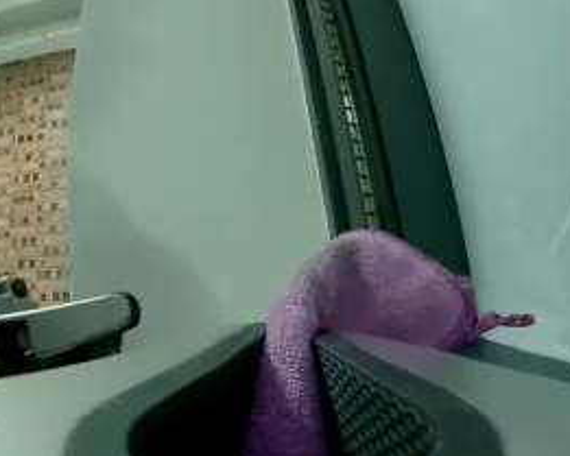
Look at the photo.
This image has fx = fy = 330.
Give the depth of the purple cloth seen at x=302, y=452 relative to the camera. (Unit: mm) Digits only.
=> 101
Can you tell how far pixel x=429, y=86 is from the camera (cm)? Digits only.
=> 26.2
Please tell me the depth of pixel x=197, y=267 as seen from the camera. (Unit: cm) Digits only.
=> 35.0
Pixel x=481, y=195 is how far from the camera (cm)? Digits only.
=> 22.8
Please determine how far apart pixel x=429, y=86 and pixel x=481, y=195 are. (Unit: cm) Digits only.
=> 11.1
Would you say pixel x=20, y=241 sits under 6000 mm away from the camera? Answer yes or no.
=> yes
